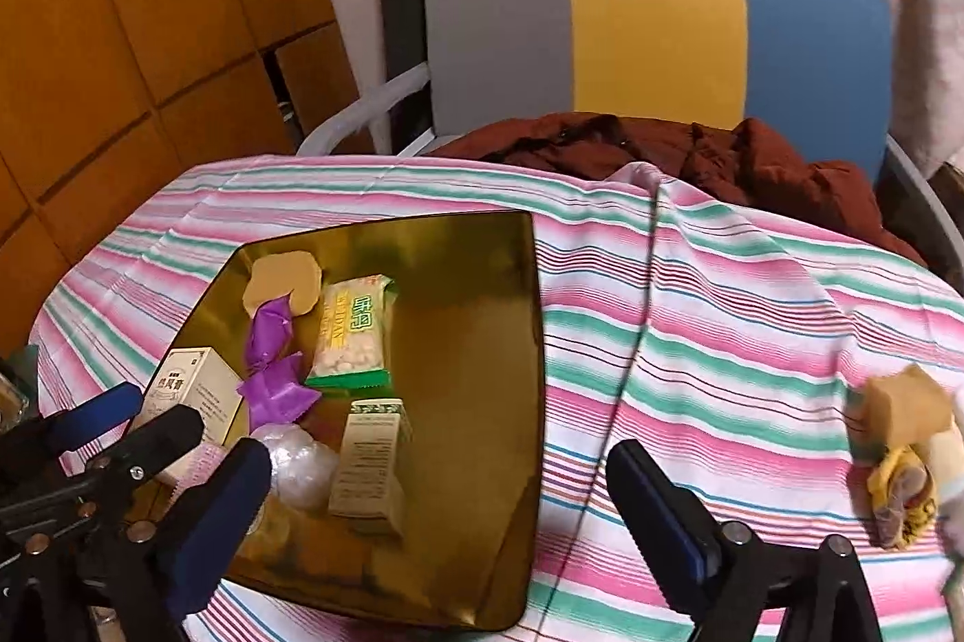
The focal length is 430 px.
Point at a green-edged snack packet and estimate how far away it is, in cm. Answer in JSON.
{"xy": [353, 338], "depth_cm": 29.3}
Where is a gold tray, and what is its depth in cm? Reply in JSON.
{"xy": [467, 317], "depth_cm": 31.5}
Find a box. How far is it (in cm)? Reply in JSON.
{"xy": [192, 376], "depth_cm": 25.5}
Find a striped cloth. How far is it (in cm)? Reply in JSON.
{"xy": [712, 332], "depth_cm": 25.9}
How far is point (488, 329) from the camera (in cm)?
30.2
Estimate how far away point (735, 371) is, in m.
0.237
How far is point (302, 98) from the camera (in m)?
1.198
